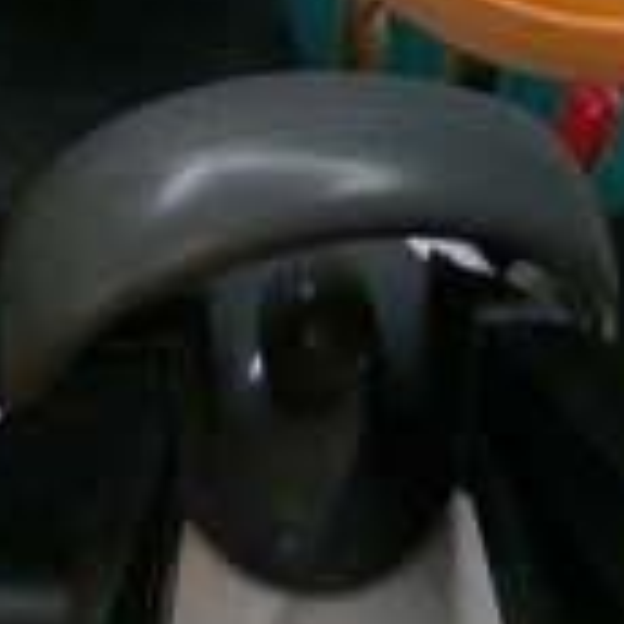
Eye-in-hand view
Can you tell how far the spot at [67, 116] is from the camera? (in inches) Digits only.
12.1

Can you tell how far the spot at [610, 138] is from the camera? (in inches) Digits only.
9.1

Can you tell how far the spot at [18, 583] is from the camera? (in inches) Digits only.
2.9

Can you tell how far the spot at [599, 512] is from the camera? (in inches) Digits only.
3.5

Can you tell how far the spot at [599, 382] is from the camera? (in inches) Digits only.
4.0

